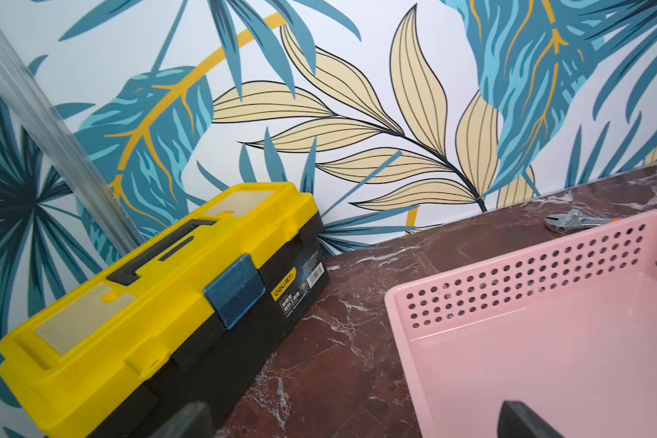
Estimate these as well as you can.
> From the wrist camera, does the yellow-and-black toolbox at pixel x=156, y=301 show up left or right of the gripper?
left
> Along the approach axis only, how far from the fingertips to the yellow-and-black toolbox at pixel x=156, y=301 in millimeters?
174 mm
